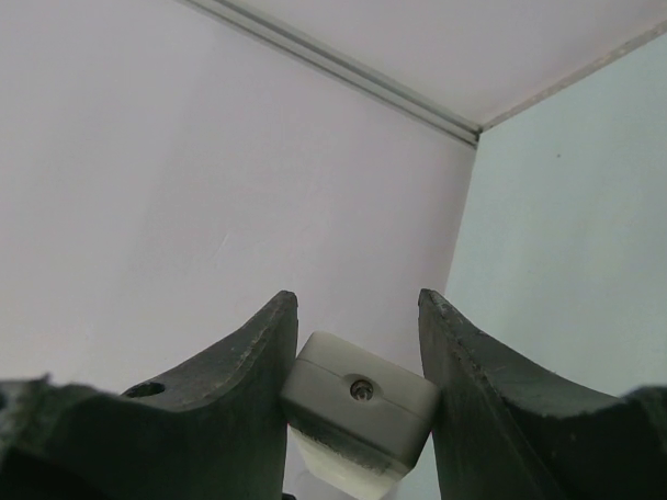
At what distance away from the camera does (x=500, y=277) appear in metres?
0.603

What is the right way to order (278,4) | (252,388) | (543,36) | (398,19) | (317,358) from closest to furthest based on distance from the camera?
(252,388), (317,358), (543,36), (398,19), (278,4)

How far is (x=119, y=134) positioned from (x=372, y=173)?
376 mm

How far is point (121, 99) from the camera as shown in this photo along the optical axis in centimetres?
65.5

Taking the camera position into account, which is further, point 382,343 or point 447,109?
point 447,109

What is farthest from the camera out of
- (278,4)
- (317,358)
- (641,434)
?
(278,4)

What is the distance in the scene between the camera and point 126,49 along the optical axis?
0.666m

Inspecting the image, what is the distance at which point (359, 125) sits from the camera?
77.8 centimetres

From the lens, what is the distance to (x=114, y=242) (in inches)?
24.84

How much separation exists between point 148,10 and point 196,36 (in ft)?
0.234

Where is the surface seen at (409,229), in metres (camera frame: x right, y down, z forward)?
(0.129, -0.034, 0.786)

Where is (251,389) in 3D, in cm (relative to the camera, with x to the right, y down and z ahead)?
(-1.5, 2.6, 8.8)

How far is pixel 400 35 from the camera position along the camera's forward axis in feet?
2.220

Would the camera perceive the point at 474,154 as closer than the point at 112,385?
No

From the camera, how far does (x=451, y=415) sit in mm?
101

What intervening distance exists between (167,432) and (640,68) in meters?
0.622

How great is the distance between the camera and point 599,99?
0.550m

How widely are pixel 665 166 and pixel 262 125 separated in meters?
0.525

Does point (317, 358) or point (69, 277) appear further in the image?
point (69, 277)

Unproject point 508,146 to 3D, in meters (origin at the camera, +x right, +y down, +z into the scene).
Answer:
(0.266, -0.157, 0.698)

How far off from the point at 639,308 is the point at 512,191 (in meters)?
0.279

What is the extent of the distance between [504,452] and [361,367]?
0.050 metres

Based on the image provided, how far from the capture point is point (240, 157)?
703 mm
